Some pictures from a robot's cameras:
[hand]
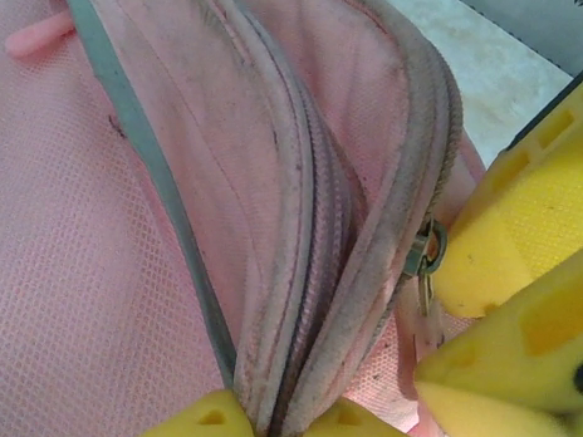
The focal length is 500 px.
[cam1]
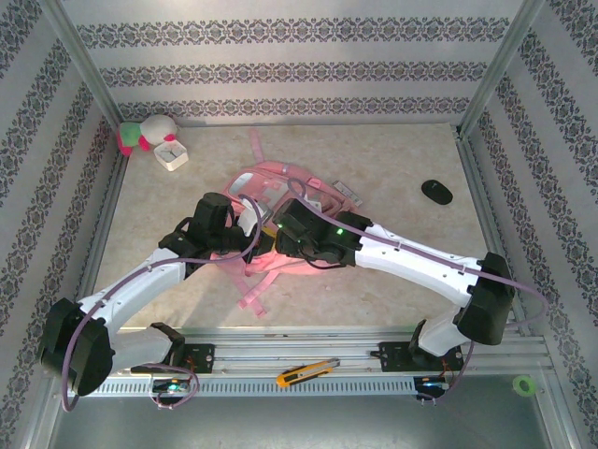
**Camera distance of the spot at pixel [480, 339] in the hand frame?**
7.1 cm.

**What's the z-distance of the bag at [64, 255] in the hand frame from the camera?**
15.0 cm.

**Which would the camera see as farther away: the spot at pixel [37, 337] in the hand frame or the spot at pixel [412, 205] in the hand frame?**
The spot at pixel [37, 337] in the hand frame.

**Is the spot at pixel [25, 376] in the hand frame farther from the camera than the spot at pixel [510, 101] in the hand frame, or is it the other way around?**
The spot at pixel [510, 101] in the hand frame.

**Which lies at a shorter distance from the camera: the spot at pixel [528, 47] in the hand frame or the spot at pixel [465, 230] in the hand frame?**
The spot at pixel [465, 230] in the hand frame.

